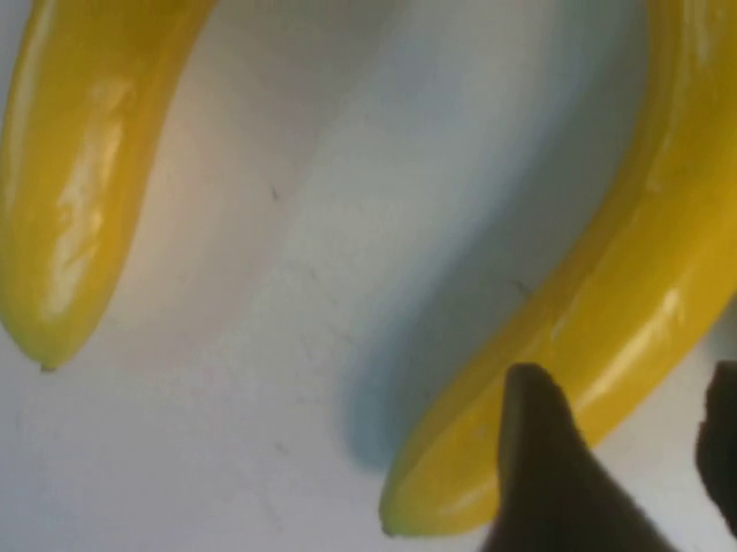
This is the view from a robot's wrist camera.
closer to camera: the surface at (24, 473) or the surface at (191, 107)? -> surface at (191, 107)
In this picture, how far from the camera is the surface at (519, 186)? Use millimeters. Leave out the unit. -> 199
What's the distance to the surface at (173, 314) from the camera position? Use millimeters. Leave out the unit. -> 224
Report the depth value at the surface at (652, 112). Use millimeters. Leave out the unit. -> 167
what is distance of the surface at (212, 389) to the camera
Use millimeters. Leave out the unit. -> 227
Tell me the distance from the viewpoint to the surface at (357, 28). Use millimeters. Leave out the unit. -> 198
